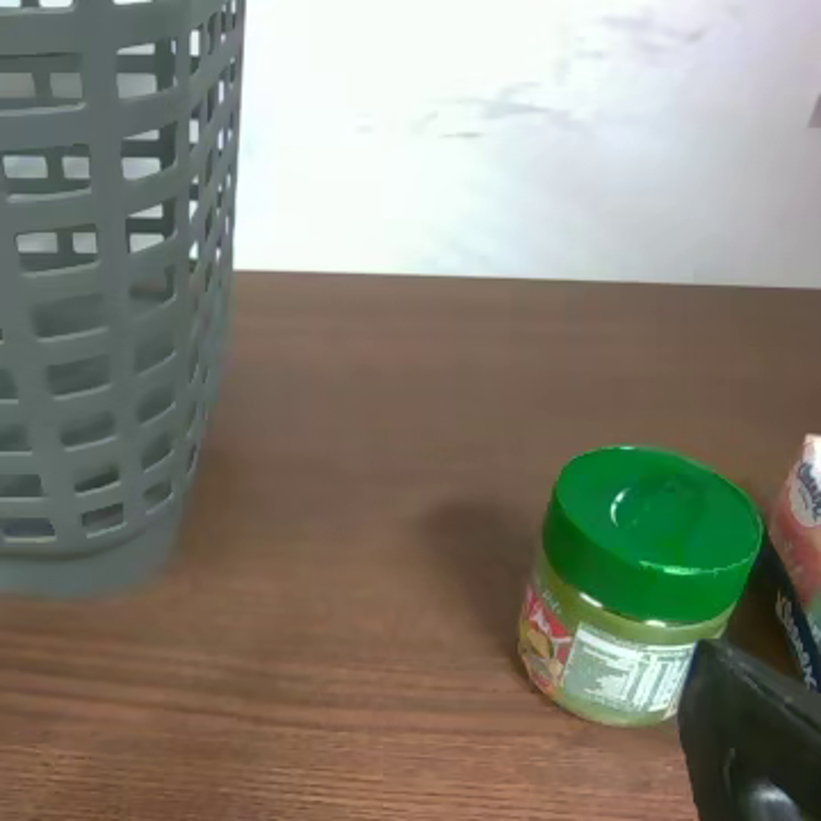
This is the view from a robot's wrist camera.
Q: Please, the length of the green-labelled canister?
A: 3.8 inches
